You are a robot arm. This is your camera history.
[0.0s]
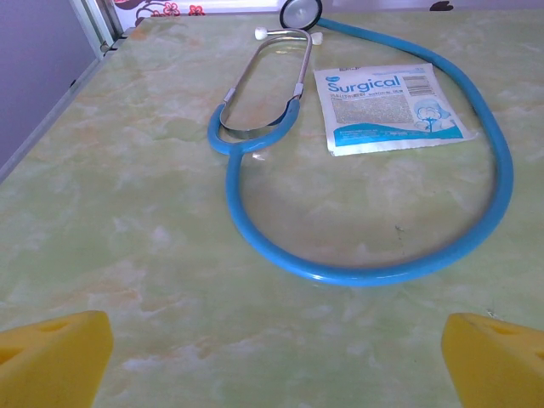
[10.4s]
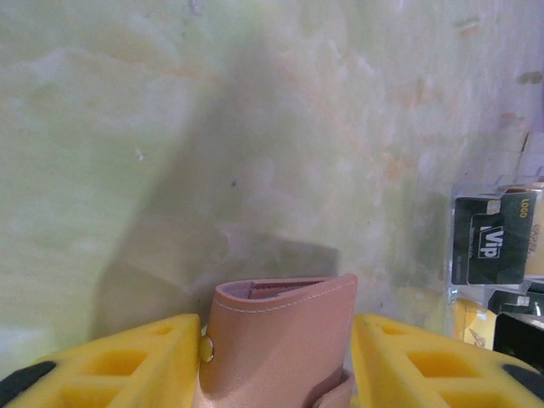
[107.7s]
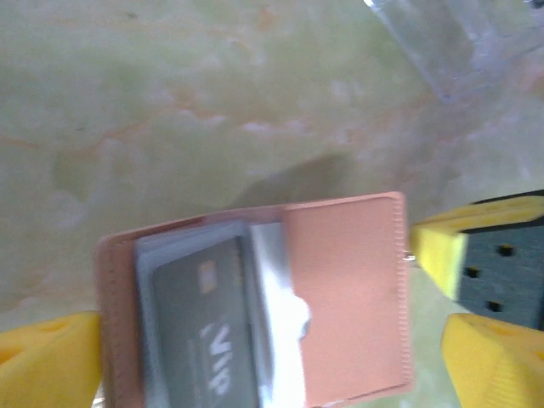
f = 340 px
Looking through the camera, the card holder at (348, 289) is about 15.7 centimeters away.
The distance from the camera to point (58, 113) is 12.8 centimeters.
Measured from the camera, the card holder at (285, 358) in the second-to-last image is 10.0 centimeters away.
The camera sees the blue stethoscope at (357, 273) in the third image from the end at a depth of 16.4 centimeters.
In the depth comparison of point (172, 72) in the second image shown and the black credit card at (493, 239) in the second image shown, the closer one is point (172, 72) in the second image shown.
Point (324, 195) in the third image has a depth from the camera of 18.5 centimeters.
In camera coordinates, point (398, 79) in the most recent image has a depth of 21.4 centimeters.
